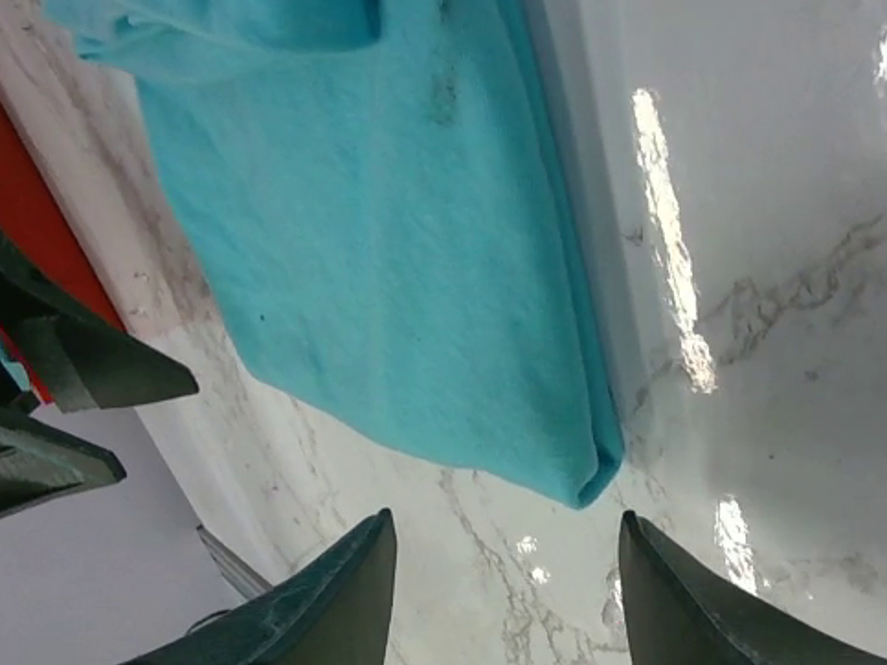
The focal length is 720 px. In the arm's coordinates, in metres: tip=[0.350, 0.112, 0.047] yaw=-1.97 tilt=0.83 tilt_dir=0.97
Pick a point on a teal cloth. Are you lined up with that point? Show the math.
Teal cloth: at (353, 144)
Spot straight below the gripper: (579, 478)
Error right in the image ≈ -0.073 m
Error up in the image ≈ 0.056 m
Image right, in the arm's axes = (cos(yaw), sin(yaw)) = (cos(-1.97), sin(-1.97)) = (-0.389, -0.921)
Image up, in the arm's axes = (-sin(yaw), cos(yaw)) = (0.921, -0.389)
Move = error right * image right + error up * image up = -0.073 * (-0.389, -0.921) + 0.056 * (0.921, -0.389) = (0.080, 0.045) m
New position = tip + move = (0.350, 0.112) + (0.080, 0.045) = (0.430, 0.157) m
Length of the move = sqrt(0.080^2 + 0.045^2) = 0.092 m
Lined up (within 0.02 m)? 0.092 >= 0.02, so no
